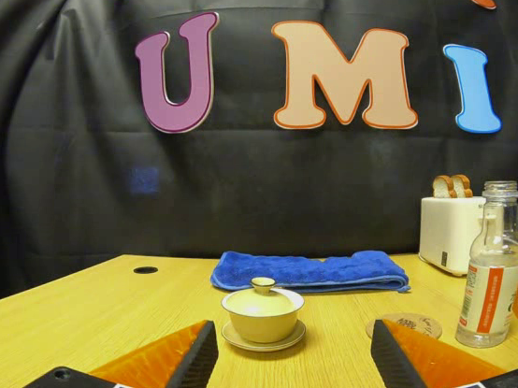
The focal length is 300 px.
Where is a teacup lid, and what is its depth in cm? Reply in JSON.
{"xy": [266, 300], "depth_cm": 28.4}
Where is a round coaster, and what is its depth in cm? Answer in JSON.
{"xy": [432, 325], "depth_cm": 29.7}
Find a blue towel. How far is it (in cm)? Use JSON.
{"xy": [362, 272], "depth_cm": 45.8}
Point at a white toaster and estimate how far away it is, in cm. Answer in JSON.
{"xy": [453, 216], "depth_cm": 49.0}
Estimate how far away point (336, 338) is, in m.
0.296
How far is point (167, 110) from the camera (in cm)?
62.6
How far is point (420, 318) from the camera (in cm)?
32.2
